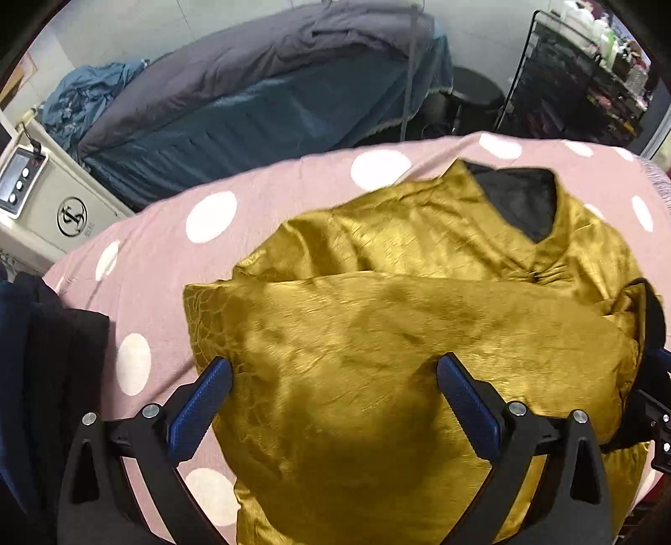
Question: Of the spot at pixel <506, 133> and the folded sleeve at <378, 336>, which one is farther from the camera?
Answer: spot at pixel <506, 133>

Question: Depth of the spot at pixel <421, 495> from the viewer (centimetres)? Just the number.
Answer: 9.5

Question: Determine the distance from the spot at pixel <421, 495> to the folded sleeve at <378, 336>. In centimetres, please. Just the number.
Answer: 9.4

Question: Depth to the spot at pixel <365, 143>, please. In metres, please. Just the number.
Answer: 0.749

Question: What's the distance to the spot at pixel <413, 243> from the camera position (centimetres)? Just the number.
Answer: 19.5

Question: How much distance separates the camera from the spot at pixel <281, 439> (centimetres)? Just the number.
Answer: 11.9

